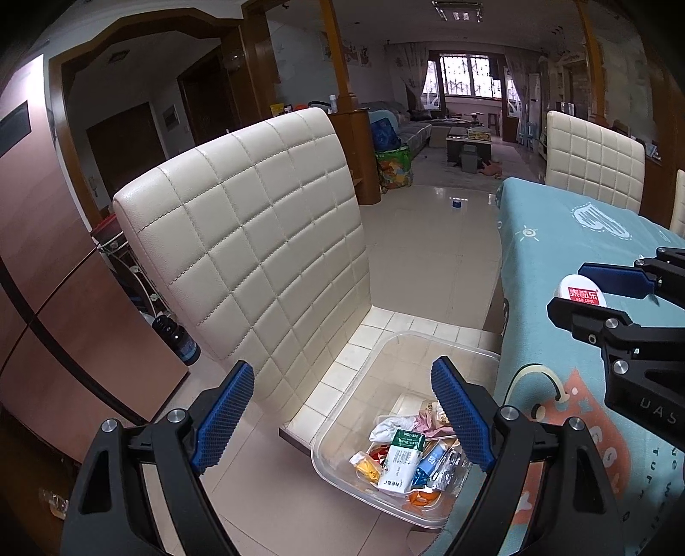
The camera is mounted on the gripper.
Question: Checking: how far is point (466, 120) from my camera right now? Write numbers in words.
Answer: three hundred eighty-five centimetres

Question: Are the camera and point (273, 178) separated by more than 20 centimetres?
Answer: yes

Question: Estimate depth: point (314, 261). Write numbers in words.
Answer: forty-five centimetres

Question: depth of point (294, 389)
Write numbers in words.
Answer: forty-seven centimetres

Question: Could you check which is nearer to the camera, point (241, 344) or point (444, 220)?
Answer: point (241, 344)

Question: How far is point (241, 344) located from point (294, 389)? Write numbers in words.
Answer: nineteen centimetres

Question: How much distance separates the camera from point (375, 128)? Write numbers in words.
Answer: two hundred twenty-six centimetres

